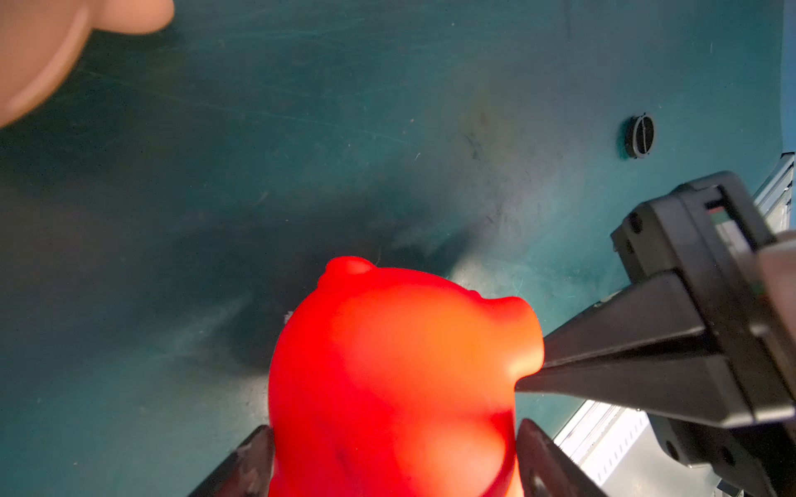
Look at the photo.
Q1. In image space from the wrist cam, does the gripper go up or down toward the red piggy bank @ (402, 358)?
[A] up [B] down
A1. A

